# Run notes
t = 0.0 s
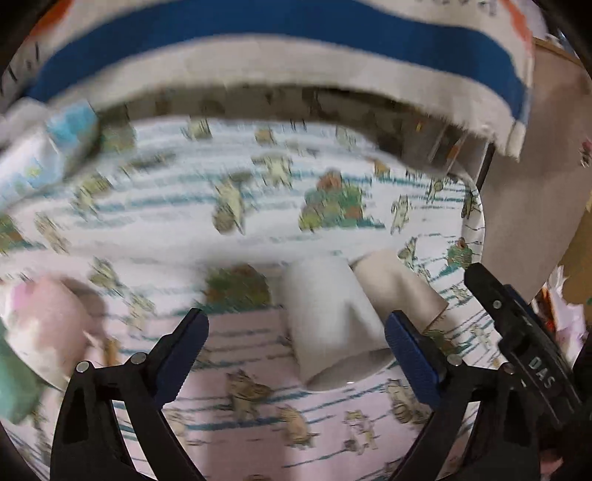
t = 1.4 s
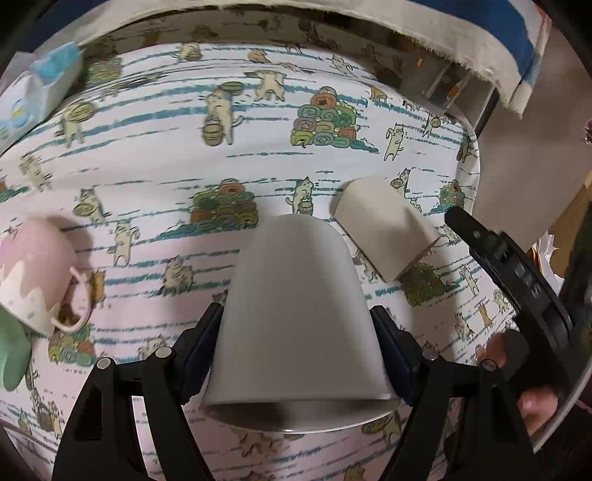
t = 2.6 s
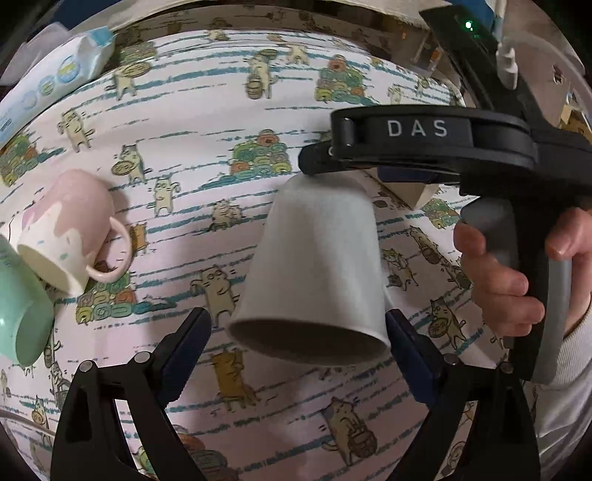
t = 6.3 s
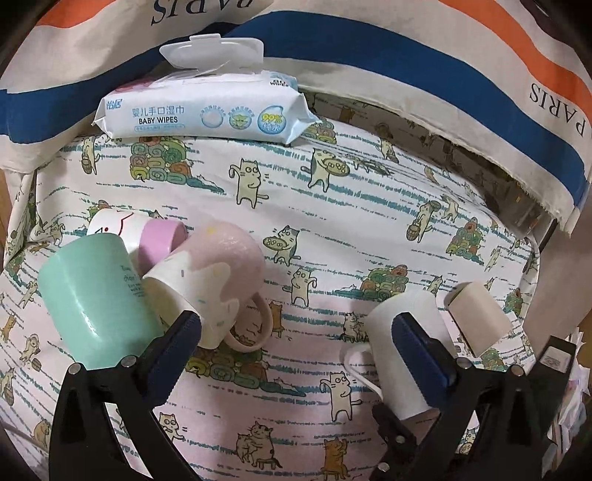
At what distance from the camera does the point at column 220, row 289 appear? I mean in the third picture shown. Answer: The point at column 220, row 289 sits 164 mm from the camera.
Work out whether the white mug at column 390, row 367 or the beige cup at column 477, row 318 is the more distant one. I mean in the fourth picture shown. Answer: Given the white mug at column 390, row 367 and the beige cup at column 477, row 318, the farther one from the lens is the beige cup.
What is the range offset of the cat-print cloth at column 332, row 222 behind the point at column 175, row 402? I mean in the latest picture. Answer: The additional distance from the camera to the cat-print cloth at column 332, row 222, beyond the point at column 175, row 402, is 97 mm.
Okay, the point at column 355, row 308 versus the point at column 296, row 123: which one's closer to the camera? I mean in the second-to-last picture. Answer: Between the point at column 296, row 123 and the point at column 355, row 308, the nearer to the camera turns out to be the point at column 355, row 308.
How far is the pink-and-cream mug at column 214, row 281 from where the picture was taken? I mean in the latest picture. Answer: By my estimate, the pink-and-cream mug at column 214, row 281 is 153 mm from the camera.
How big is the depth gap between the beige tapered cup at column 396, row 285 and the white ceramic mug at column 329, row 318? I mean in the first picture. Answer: The offset in depth of the beige tapered cup at column 396, row 285 relative to the white ceramic mug at column 329, row 318 is 49 mm.
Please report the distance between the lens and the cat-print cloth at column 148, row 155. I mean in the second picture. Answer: Seen from the camera, the cat-print cloth at column 148, row 155 lies at a depth of 150 mm.
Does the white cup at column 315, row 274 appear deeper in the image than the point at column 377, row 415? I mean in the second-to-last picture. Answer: no
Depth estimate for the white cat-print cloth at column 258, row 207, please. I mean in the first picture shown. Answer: By my estimate, the white cat-print cloth at column 258, row 207 is 193 mm from the camera.
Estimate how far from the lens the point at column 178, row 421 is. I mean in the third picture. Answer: Along the camera's viewing axis, the point at column 178, row 421 is 100 mm out.
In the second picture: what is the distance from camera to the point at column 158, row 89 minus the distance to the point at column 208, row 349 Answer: The distance from the camera to the point at column 158, row 89 exceeds that to the point at column 208, row 349 by 32 mm.
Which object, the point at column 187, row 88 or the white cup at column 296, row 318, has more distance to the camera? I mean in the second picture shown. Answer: For the point at column 187, row 88 versus the white cup at column 296, row 318, the deeper object is the point at column 187, row 88.
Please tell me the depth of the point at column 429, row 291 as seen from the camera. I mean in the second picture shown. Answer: The point at column 429, row 291 appears at a camera distance of 237 mm.
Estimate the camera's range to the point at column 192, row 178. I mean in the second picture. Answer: Seen from the camera, the point at column 192, row 178 lies at a depth of 188 mm.
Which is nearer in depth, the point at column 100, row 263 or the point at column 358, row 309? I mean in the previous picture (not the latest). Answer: Weighing the point at column 100, row 263 against the point at column 358, row 309 for camera distance, the nearer is the point at column 358, row 309.
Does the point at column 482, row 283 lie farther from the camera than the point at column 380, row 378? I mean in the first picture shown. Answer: no
